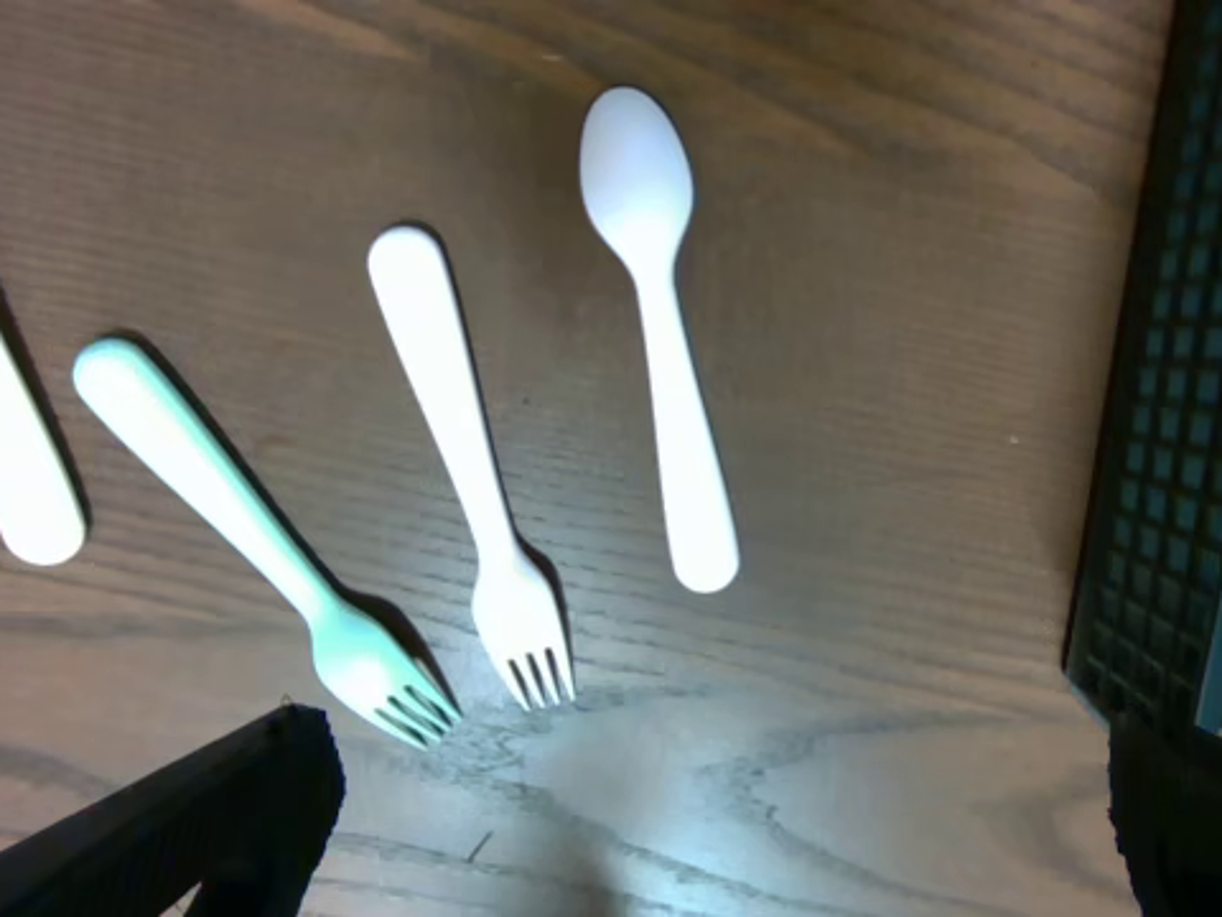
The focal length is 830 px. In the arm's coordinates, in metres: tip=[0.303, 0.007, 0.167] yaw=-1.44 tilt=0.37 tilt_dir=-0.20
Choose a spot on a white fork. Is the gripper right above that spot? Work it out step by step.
White fork: at (515, 607)
Going straight down, the gripper lands at: (639, 503)
Error right in the image: about -0.041 m
Error up in the image: about -0.034 m
Image right, in the arm's axes = (cos(yaw), sin(yaw)) = (cos(-1.44), sin(-1.44)) = (0.130, -0.991)
Image up, in the arm's axes = (-sin(yaw), cos(yaw)) = (0.991, 0.130)
Move = error right * image right + error up * image up = -0.041 * (0.130, -0.991) + (-0.034) * (0.991, 0.130) = (-0.039, 0.036) m
Goal = tip + move = (0.303, 0.007) + (-0.039, 0.036) = (0.264, 0.043) m
Length of the move = sqrt((-0.039)^2 + 0.036^2) = 0.053 m
Lined up (within 0.02 m)? 0.053 >= 0.02, so no
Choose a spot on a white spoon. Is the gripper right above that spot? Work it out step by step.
White spoon: at (635, 161)
Going straight down, the gripper lands at: (639, 503)
Error right in the image: about -0.002 m
Error up in the image: about 0.107 m
Image right, in the arm's axes = (cos(yaw), sin(yaw)) = (cos(-1.44), sin(-1.44)) = (0.130, -0.991)
Image up, in the arm's axes = (-sin(yaw), cos(yaw)) = (0.991, 0.130)
Move = error right * image right + error up * image up = -0.002 * (0.130, -0.991) + 0.107 * (0.991, 0.130) = (0.106, 0.016) m
Goal = tip + move = (0.303, 0.007) + (0.106, 0.016) = (0.409, 0.023) m
Length of the move = sqrt(0.106^2 + 0.016^2) = 0.107 m
Lined up (within 0.02 m)? 0.107 >= 0.02, so no
